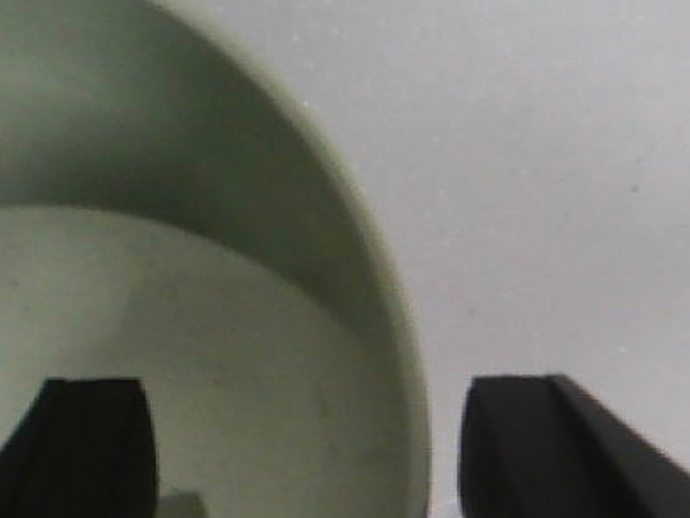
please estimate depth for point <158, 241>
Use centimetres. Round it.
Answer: Close to 17 centimetres.
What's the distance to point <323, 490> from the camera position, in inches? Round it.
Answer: 6 inches.
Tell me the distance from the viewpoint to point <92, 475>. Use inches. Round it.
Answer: It's about 4 inches away.
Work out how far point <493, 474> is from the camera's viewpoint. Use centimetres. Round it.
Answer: 10 centimetres from the camera.
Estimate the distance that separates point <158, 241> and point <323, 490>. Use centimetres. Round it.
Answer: About 5 centimetres.
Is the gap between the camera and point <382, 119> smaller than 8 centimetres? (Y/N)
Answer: N
